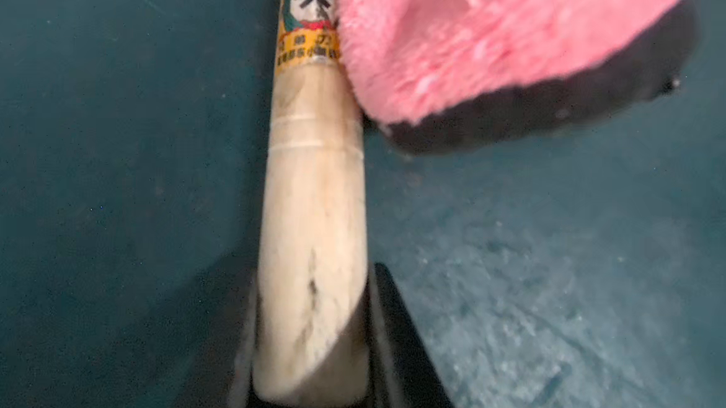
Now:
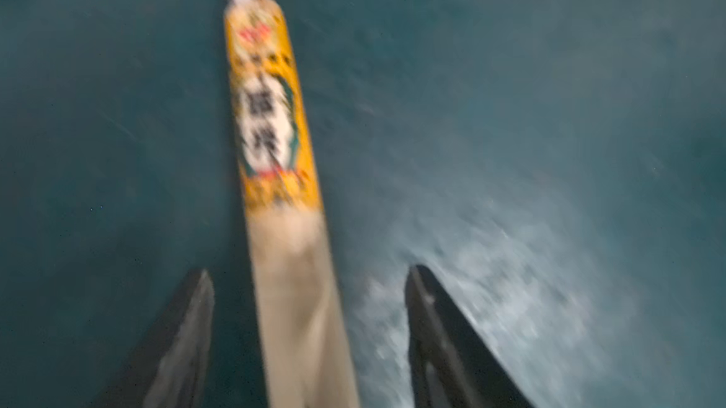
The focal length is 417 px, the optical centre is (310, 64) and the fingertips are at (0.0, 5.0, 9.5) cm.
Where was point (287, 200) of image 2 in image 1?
[328, 53]
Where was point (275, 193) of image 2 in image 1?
[317, 43]
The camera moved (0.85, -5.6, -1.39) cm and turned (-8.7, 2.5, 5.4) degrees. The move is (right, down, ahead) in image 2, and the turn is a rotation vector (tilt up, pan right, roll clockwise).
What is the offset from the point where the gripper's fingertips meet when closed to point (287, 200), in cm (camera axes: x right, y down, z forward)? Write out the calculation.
Same point in image 1: (328, 53)
Lens distortion: small
Corrected for the turn = (328, 53) rotated by (8.7, -2.5, -5.4) degrees = (306, -12)
Shift in y = -12 - 200 = -212 px
Pixels from centre = -12 - 64 = -76 px
Depth = (focal length * move down - pixels from centre * move ahead) / shift = (417 * (-5.6) - (-76) * (-1.39)) / (-212) = (-2335.2 - 105.64) / (-212) = -2440.84 / (-212) = 11.5 cm
Right of the camera: about -0.6 cm
Down from the camera: about 3.6 cm
From the fingertips = (right, down, depth) - fingertips = (-0.6, 3.6, 11.5) - (0.0, 5.0, 9.5) = (-0.6, -1.4, 2.0) cm
Between the fingers? no
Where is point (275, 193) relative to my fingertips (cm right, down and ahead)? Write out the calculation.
Same point in image 1: (317, 43)
Lens distortion: small
Corrected for the turn = (317, 43) rotated by (8.7, -2.5, -5.4) degrees = (294, -21)
Shift in y = -21 - 193 = -214 px
Pixels from centre = -21 - 64 = -85 px
Depth = (focal length * move down - pixels from centre * move ahead) / shift = (417 * (-5.6) - (-85) * (-1.39)) / (-214) = (-2335.2 - 118.15) / (-214) = -2453.35 / (-214) = 11.5 cm
Right of the camera: about -1.0 cm
Down from the camera: about 3.3 cm
From the fingertips = (right, down, depth) - fingertips = (-1.0, 3.3, 11.5) - (0.0, 5.0, 9.5) = (-1.0, -1.7, 2.0) cm
Between the fingers? no
